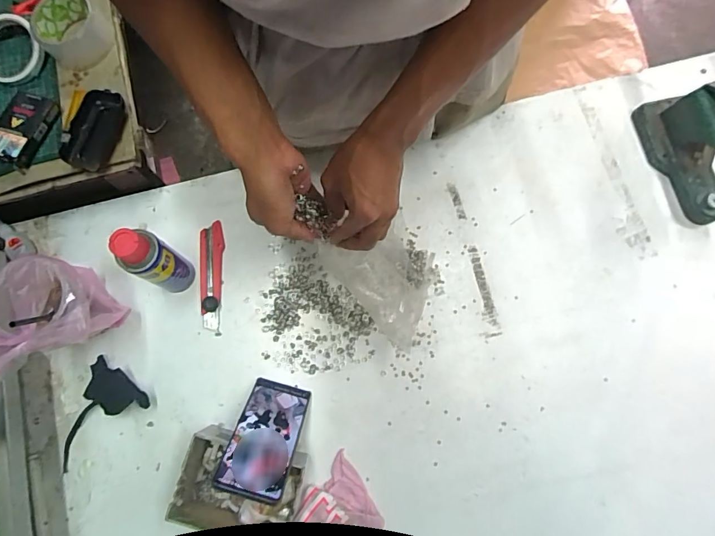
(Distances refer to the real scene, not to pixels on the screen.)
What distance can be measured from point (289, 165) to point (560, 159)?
0.47 m

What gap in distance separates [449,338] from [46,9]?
0.71 meters

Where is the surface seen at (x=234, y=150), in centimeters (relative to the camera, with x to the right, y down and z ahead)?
(-11.3, -10.7, 38.6)

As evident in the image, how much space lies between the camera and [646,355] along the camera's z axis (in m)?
0.64

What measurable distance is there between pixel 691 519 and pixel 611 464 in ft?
0.38

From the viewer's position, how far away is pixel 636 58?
155.4cm

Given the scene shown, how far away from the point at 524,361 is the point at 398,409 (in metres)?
0.19

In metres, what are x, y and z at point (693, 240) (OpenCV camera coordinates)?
(0.486, -0.040, 0.682)

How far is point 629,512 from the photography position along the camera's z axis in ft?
1.93

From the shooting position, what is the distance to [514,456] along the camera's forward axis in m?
0.60

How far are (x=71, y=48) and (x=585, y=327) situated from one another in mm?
807

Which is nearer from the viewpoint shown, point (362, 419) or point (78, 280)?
point (78, 280)

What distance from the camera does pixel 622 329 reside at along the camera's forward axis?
64.5cm

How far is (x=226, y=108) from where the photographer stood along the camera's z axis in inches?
14.72

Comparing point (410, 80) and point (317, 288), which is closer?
point (410, 80)

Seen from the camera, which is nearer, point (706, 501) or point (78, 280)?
point (78, 280)

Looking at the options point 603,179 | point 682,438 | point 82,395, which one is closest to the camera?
point 82,395

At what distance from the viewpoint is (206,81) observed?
363 mm

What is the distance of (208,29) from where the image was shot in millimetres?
364

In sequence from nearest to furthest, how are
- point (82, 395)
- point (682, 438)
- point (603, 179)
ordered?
point (82, 395), point (682, 438), point (603, 179)

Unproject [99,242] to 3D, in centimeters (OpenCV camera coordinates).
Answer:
(-38.3, -3.8, 60.7)

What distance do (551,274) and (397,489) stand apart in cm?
36.7

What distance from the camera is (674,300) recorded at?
66.1 centimetres
